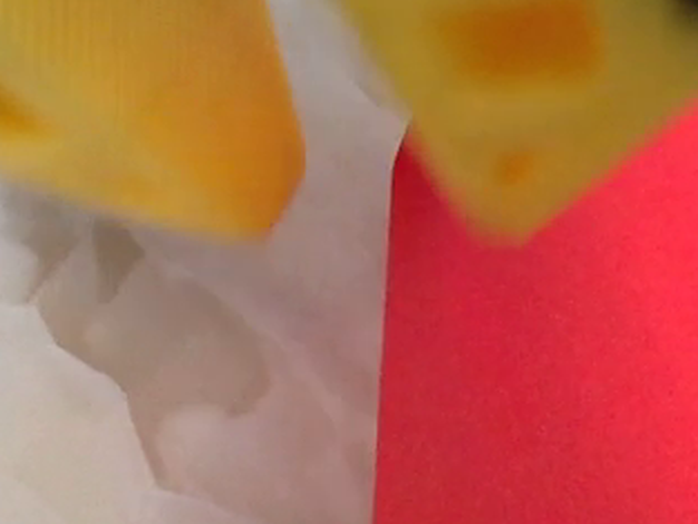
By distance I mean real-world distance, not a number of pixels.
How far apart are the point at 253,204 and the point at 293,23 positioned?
0.383 ft

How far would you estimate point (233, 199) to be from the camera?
78mm

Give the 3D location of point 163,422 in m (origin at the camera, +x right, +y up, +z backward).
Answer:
(-0.027, -0.024, -0.132)

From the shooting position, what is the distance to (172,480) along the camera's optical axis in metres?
0.128

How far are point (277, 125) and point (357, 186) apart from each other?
0.088m

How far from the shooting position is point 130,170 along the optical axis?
0.068 metres

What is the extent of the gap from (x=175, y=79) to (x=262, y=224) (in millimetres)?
18

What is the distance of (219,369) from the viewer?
14.0 centimetres

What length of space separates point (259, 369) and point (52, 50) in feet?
0.294

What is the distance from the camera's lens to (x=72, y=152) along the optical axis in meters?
0.065

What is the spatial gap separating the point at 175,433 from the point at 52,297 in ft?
0.090

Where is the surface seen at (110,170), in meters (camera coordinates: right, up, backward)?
(-0.018, 0.007, -0.068)

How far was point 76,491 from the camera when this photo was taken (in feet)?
0.402

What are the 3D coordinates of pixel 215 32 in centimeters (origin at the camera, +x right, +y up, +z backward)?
(-1.1, 1.9, -7.4)

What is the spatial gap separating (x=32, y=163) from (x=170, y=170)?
1.0cm

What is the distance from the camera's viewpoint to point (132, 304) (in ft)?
0.460

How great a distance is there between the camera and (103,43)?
63mm

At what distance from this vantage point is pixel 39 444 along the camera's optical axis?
12.4cm
